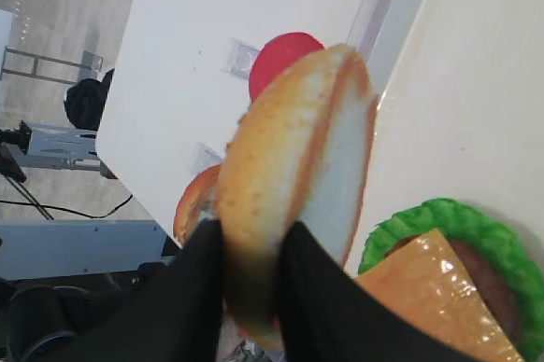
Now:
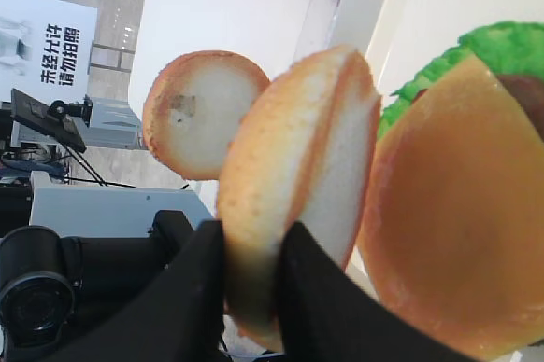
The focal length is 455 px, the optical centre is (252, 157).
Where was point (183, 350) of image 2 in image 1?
on the gripper
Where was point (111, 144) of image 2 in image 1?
[45, 167]
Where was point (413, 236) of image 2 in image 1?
hidden
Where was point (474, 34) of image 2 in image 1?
[429, 201]
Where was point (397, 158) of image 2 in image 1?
[388, 284]
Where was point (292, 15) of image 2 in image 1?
hidden
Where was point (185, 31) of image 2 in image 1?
[168, 106]
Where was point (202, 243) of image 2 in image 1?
on the gripper
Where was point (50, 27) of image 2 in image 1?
out of view
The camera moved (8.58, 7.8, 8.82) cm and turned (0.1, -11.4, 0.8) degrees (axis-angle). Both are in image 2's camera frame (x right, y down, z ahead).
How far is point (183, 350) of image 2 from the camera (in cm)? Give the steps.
Match in image 1: it moves with the camera, so can't triangulate
Estimated depth ≈ 6.3 cm
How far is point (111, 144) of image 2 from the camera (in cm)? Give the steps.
Match in image 1: (45, 167)
Lens distortion: small
With the camera's turn undone = (45, 167) rotated by (-0.1, 11.4, -0.8) degrees = (147, 169)
Parallax in x = 147 − 111 = 36 px
Pixels from centre = 147 − 252 = -105 px
Depth = (focal length × move right − pixels from centre × move ahead) ÷ parallax = (455 × 8.58 − (-105) × 8.82) ÷ 36 = (3903.9 − (-926.1)) ÷ 36 = 4830 ÷ 36 = 134.2 cm
